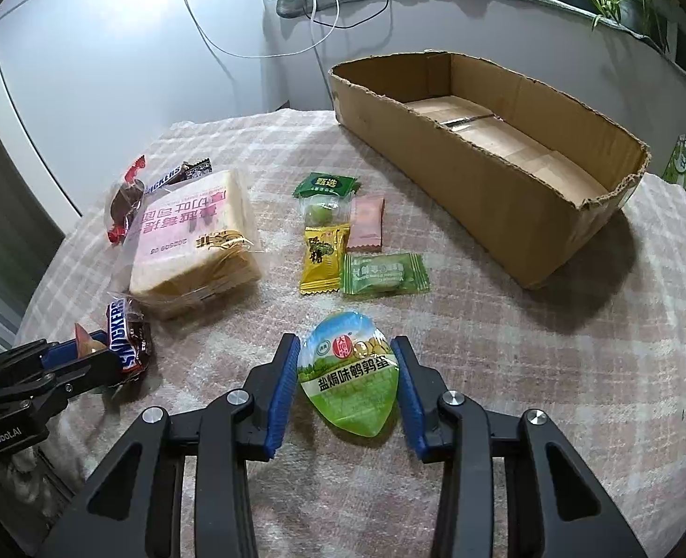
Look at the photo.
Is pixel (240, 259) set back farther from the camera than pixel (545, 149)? no
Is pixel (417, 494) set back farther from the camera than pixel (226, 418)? yes
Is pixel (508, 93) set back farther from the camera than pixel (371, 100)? yes
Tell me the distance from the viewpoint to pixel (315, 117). 28.9 cm
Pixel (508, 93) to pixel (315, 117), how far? 21.4 cm
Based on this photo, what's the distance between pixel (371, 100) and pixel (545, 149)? 17.4 cm
